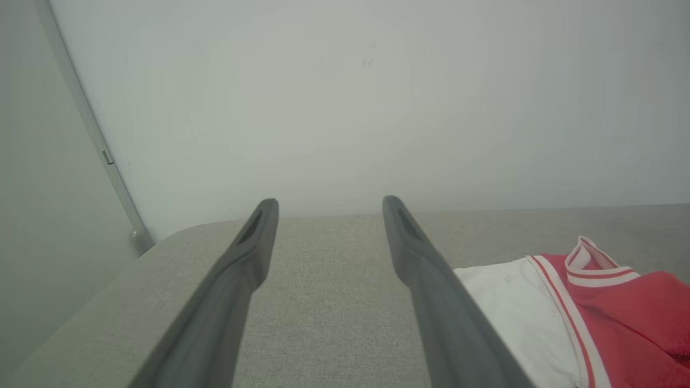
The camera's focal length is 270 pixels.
the point at x=114, y=319 depth (centimeters) = 29.3
the point at x=276, y=173 to the point at x=475, y=87 straight line (centimeters) = 47.5
the point at x=475, y=87 observed depth (centimeters) = 53.1
the point at x=372, y=345 depth (from camera) (centimeters) = 23.5
sensor-to-point at x=276, y=173 distance (centimeters) = 63.5
the point at x=437, y=121 depth value (centimeters) = 56.2
